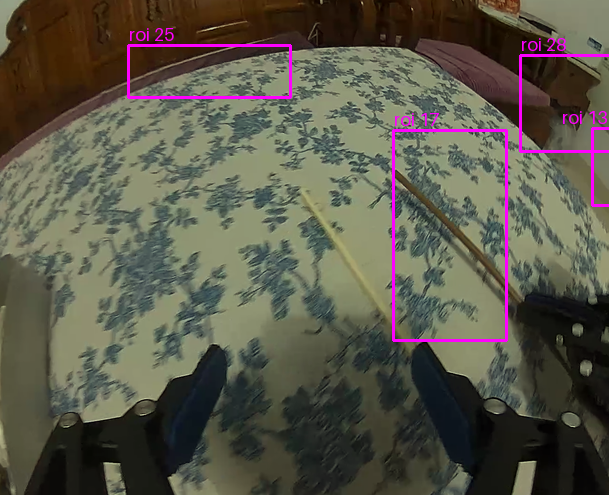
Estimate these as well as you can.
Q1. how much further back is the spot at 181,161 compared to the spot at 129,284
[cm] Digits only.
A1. 8.2

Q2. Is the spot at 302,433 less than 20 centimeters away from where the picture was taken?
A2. Yes

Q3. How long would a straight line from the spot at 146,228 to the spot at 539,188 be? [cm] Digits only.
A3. 39.6

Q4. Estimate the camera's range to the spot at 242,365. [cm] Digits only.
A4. 15.8

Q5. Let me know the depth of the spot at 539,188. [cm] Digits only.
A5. 24.1

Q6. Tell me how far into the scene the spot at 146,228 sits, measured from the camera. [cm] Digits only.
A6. 22.6

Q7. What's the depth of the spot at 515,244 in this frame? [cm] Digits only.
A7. 19.9

